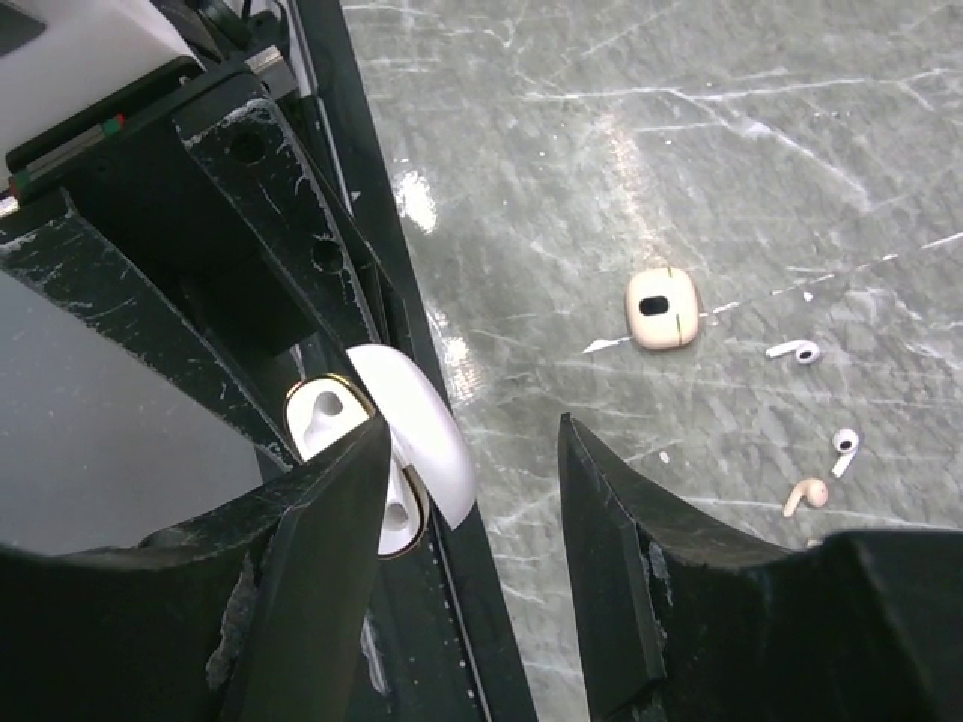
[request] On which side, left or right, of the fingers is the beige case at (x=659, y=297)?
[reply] right
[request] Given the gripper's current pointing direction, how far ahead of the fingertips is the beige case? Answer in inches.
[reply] 7.8
